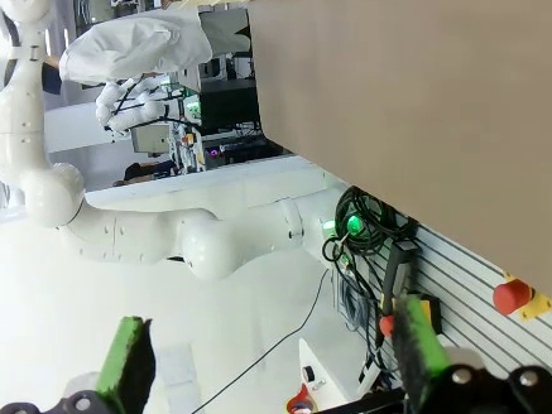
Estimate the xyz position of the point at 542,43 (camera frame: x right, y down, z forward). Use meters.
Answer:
(0.217, -0.131, 0.309)

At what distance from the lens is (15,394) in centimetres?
183.9

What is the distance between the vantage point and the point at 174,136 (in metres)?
3.498

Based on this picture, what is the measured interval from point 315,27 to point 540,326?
1.881ft

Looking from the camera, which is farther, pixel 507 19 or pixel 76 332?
pixel 76 332

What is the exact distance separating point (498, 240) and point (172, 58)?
1.775 meters

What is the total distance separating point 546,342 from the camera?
1.702 feet

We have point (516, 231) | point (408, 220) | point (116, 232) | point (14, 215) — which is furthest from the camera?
point (14, 215)

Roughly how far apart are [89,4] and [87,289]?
6.015 m

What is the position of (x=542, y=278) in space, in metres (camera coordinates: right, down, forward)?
(0.243, 0.067, 0.363)

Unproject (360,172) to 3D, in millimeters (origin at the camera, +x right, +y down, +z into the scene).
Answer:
(127, -52, 673)

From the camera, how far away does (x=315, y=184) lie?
2.075 m

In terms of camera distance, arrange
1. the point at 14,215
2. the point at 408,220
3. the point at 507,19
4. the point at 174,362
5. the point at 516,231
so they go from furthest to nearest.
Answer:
the point at 174,362 → the point at 14,215 → the point at 408,220 → the point at 516,231 → the point at 507,19

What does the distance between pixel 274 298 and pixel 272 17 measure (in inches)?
59.22

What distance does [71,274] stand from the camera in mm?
1764

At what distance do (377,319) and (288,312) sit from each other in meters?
1.313

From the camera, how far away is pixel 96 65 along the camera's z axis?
1.787 metres

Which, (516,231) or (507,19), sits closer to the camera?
(507,19)

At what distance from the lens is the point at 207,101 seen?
2.822 m

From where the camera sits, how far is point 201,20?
6.403ft

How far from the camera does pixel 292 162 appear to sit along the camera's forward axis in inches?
84.03

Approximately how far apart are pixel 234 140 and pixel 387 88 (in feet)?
10.344

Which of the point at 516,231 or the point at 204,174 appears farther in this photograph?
the point at 204,174
